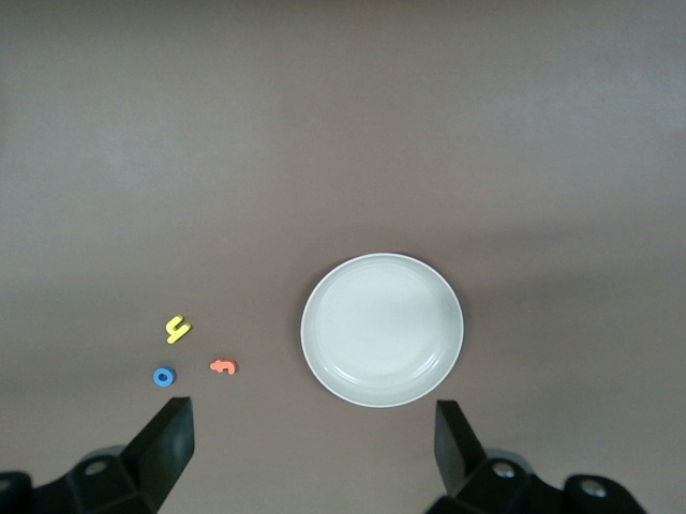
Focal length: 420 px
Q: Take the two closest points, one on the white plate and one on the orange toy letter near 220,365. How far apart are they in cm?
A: 9 cm
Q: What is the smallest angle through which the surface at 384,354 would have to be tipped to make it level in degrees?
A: 1 deg
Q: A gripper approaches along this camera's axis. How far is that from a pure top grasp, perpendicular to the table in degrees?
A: 10 deg
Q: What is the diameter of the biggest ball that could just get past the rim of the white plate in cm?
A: 19 cm
